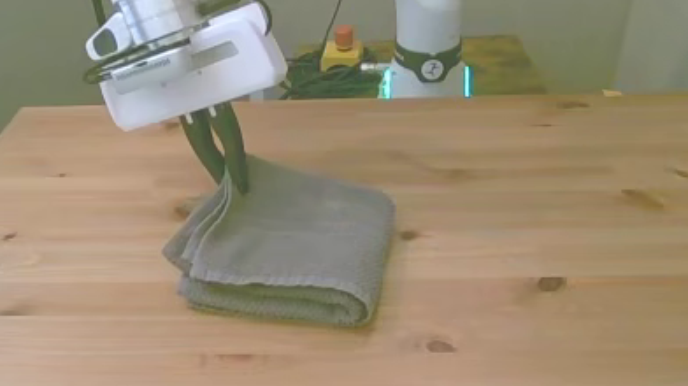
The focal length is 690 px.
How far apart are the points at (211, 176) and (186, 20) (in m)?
0.167
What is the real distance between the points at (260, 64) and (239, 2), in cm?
6.3
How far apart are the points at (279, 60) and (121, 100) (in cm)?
17.8
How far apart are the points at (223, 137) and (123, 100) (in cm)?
11.4
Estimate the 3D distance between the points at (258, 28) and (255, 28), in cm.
0.6
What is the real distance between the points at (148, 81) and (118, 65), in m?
0.033
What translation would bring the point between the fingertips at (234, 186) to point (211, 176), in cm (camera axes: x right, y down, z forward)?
-2.3, -1.2, -0.9
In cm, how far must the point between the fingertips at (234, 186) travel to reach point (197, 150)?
5.6
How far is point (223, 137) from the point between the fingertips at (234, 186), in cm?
6.1
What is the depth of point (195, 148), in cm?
72.4
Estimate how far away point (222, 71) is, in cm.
67.5
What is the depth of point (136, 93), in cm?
71.5
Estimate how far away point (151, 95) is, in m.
0.710
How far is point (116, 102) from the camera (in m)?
0.725
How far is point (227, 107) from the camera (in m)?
0.700
